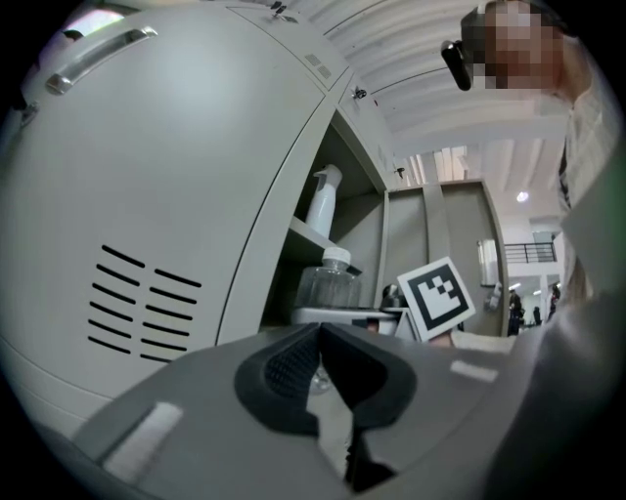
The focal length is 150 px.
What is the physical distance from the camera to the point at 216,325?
0.264 feet

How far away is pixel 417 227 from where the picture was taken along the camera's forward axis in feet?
0.930

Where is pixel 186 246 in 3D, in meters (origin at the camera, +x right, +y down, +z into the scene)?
(-0.076, -0.002, 0.071)

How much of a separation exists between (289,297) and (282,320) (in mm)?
82

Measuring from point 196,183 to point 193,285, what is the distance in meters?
0.064

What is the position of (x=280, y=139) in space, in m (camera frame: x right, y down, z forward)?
(-0.033, -0.106, 0.119)

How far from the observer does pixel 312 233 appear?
0.723ft

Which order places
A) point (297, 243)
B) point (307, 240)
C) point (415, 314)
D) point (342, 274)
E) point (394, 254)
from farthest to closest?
point (394, 254) > point (297, 243) > point (307, 240) > point (342, 274) > point (415, 314)

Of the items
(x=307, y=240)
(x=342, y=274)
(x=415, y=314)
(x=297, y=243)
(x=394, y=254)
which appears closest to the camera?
(x=415, y=314)

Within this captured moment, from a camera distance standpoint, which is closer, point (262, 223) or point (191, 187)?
point (191, 187)

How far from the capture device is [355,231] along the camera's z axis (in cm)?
39.7

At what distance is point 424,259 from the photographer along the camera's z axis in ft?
0.832

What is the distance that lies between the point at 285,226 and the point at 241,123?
0.096 meters

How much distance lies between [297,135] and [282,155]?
1.61 inches

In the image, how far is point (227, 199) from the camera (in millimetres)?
89

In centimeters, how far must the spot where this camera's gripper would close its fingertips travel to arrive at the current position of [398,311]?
6.8

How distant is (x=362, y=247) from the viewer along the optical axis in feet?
1.198

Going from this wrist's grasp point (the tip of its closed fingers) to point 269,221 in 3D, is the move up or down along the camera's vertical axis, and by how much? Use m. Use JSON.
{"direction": "up", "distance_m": 0.076}

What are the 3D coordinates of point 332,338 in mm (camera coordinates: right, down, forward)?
(12, 61, 92)

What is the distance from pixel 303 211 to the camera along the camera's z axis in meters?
0.580

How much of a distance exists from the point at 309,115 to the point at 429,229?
0.297 m

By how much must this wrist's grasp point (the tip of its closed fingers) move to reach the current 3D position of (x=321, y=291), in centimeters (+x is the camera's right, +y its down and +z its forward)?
(0.0, -0.5, 5.6)

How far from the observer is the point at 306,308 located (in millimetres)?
144

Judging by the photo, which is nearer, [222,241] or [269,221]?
[222,241]

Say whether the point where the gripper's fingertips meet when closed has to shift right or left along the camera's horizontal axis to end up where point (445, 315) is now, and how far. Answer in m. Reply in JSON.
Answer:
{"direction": "right", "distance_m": 0.109}

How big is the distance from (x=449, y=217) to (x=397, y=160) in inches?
16.20

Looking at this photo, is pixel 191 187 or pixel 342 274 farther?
pixel 342 274
